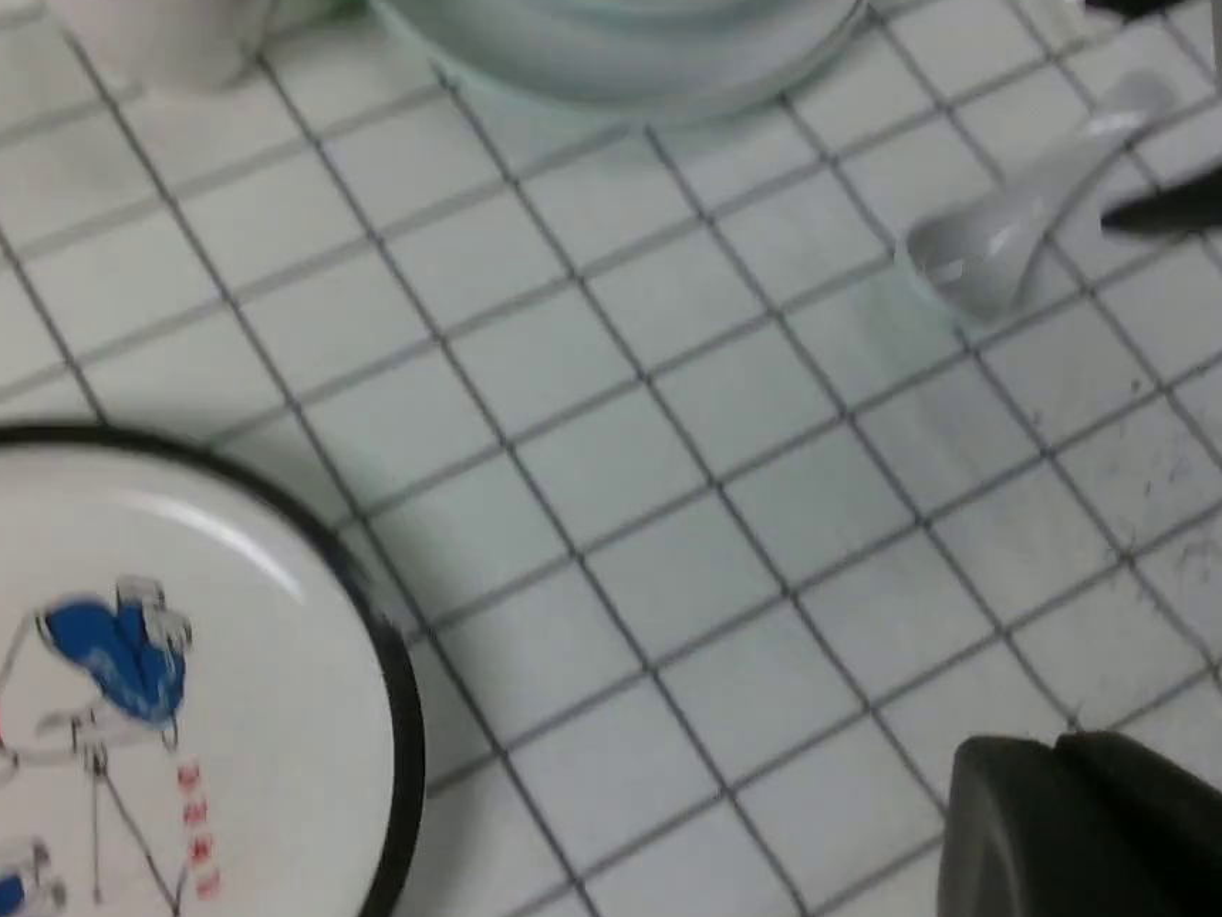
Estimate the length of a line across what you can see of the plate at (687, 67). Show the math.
Actual size ≈ 13.1 cm
Opposite edges: (428, 51), (837, 51)
Size in pixels = 837 - 428 = 409 px
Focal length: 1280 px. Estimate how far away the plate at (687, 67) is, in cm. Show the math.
Distance from the camera = focal length × actual size / size in pixels = 1280 × 13.1 / 409 = 41.0 cm
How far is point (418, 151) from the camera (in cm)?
39.8
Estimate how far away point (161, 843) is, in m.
0.32
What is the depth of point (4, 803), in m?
0.32
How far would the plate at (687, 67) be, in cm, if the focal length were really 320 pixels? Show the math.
Distance from the camera = focal length × actual size / size in pixels = 320 × 13.1 / 409 = 10.2 cm
